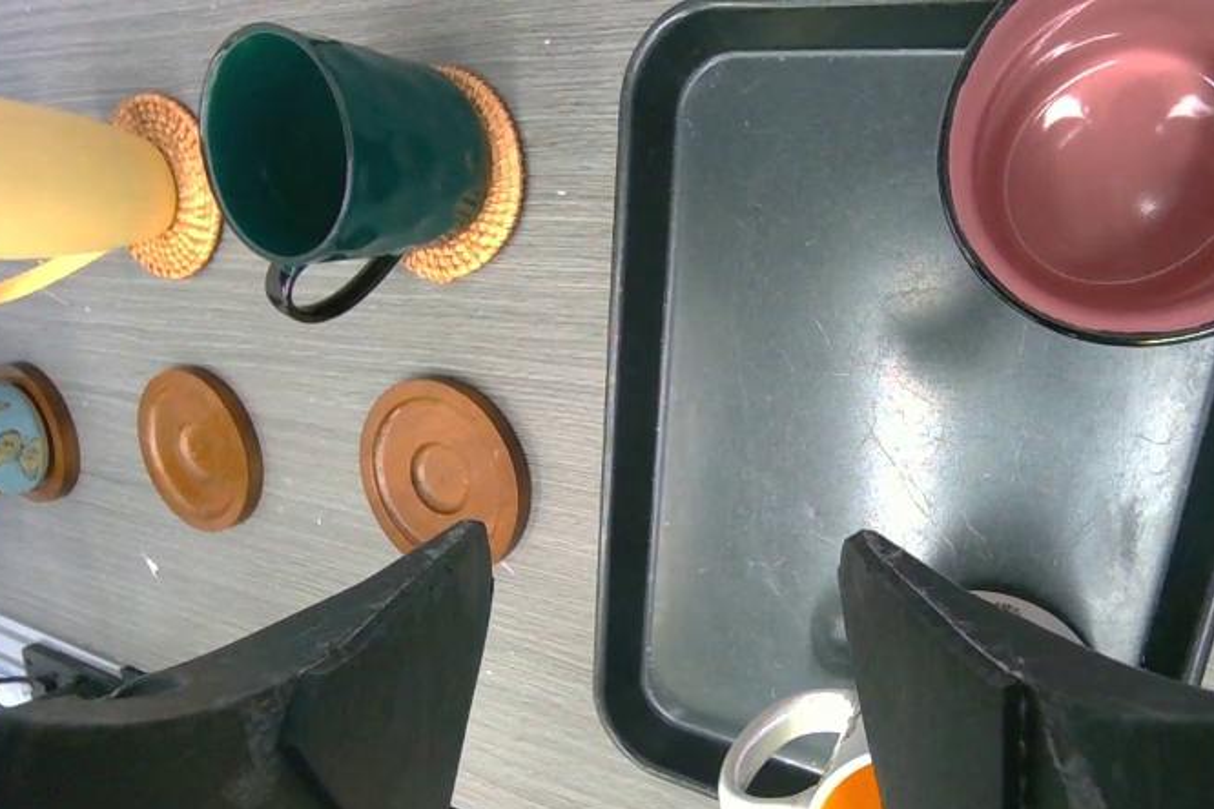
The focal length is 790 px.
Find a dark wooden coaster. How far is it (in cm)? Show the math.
Pixel: (197, 436)
Edges: (173, 368), (226, 527)
Span in the image = √((226 − 173)² + (527 − 368)²) = 168 px
True span ≈ 10.7 cm
Depth = focal length × true span ÷ span in the image = 790 × 10.7 ÷ 168 = 50.3 cm
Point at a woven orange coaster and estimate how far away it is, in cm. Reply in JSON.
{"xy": [175, 254], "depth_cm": 47.8}
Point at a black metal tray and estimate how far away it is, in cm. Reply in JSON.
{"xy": [841, 396], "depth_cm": 32.6}
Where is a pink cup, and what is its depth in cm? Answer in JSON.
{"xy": [1180, 135], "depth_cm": 25.1}
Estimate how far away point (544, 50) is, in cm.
34.8
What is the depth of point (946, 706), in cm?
9.2
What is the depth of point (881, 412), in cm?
32.0
